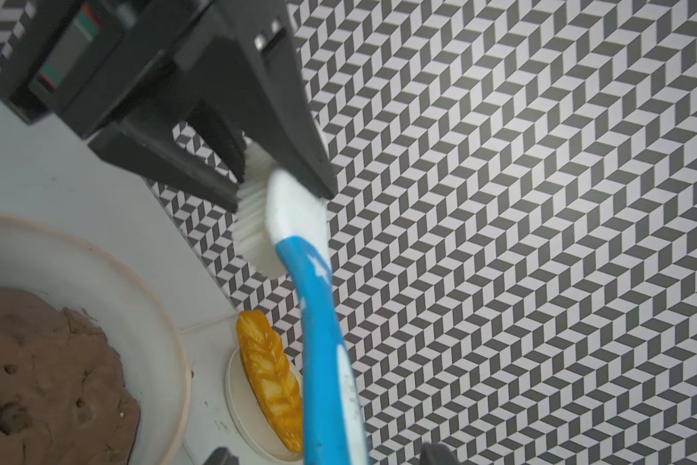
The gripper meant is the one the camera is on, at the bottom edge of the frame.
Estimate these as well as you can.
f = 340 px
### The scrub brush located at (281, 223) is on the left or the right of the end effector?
left

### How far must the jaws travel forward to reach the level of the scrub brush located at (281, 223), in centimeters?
5.0

